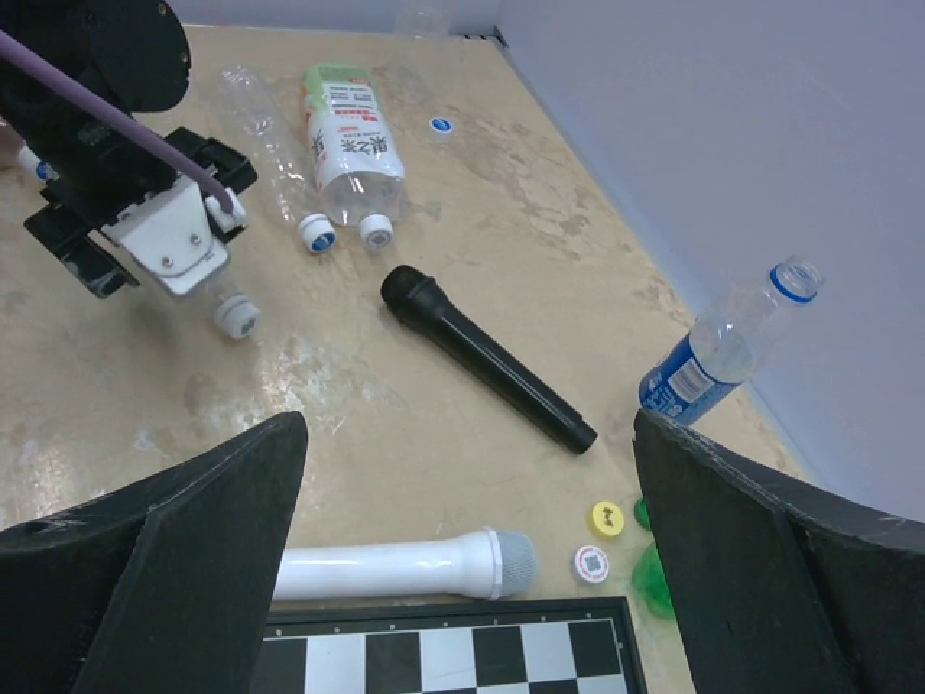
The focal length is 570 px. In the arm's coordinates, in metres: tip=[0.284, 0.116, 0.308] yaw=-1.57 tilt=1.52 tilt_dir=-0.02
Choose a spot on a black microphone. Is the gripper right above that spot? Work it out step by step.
Black microphone: at (412, 295)
Going straight down, the gripper lands at: (352, 630)
Error right in the image ≈ 0.016 m
Error up in the image ≈ 0.264 m
Image right, in the arm's axes = (cos(yaw), sin(yaw)) = (cos(-1.57), sin(-1.57)) = (0.001, -1.000)
Image up, in the arm's axes = (-sin(yaw), cos(yaw)) = (1.000, 0.001)
Move = error right · image right + error up · image up = 0.016 · (0.001, -1.000) + 0.264 · (1.000, 0.001) = (0.264, -0.016) m
New position = tip + move = (0.284, 0.116) + (0.264, -0.016) = (0.548, 0.100) m
Length of the move = √(0.264² + (-0.016)²) = 0.264 m
Lined up (within 0.02 m)? 0.264 ≥ 0.02, so no
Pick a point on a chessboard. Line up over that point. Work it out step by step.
Chessboard: at (544, 647)
Going straight down, the gripper lands at: (352, 630)
Error right in the image ≈ 0.131 m
Error up in the image ≈ -0.003 m
Image right, in the arm's axes = (cos(yaw), sin(yaw)) = (cos(-1.57), sin(-1.57)) = (0.001, -1.000)
Image up, in the arm's axes = (-sin(yaw), cos(yaw)) = (1.000, 0.001)
Move = error right · image right + error up · image up = 0.131 · (0.001, -1.000) + (-0.003) · (1.000, 0.001) = (-0.003, -0.131) m
New position = tip + move = (0.284, 0.116) + (-0.003, -0.131) = (0.281, -0.015) m
Length of the move = √((-0.003)² + (-0.131)²) = 0.131 m
Lined up to begin with (within 0.02 m)? 0.131 ≥ 0.02, so no
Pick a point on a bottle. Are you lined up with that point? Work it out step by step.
Bottle: at (733, 336)
Going straight down, the gripper lands at: (352, 630)
Error right in the image ≈ 0.222 m
Error up in the image ≈ 0.169 m
Image right, in the arm's axes = (cos(yaw), sin(yaw)) = (cos(-1.57), sin(-1.57)) = (0.001, -1.000)
Image up, in the arm's axes = (-sin(yaw), cos(yaw)) = (1.000, 0.001)
Move = error right · image right + error up · image up = 0.222 · (0.001, -1.000) + 0.169 · (1.000, 0.001) = (0.169, -0.222) m
New position = tip + move = (0.284, 0.116) + (0.169, -0.222) = (0.453, -0.106) m
Length of the move = √(0.169² + (-0.222)²) = 0.279 m
Lined up (within 0.02 m)? 0.279 ≥ 0.02, so no
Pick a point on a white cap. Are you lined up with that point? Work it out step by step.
White cap: at (315, 230)
Going straight down, the gripper lands at: (352, 630)
Error right in the image ≈ -0.077 m
Error up in the image ≈ 0.330 m
Image right, in the arm's axes = (cos(yaw), sin(yaw)) = (cos(-1.57), sin(-1.57)) = (0.001, -1.000)
Image up, in the arm's axes = (-sin(yaw), cos(yaw)) = (1.000, 0.001)
Move = error right · image right + error up · image up = -0.077 · (0.001, -1.000) + 0.330 · (1.000, 0.001) = (0.330, 0.077) m
New position = tip + move = (0.284, 0.116) + (0.330, 0.077) = (0.614, 0.193) m
Length of the move = √(0.330² + 0.077²) = 0.339 m
Lined up (within 0.02 m)? 0.339 ≥ 0.02, so no
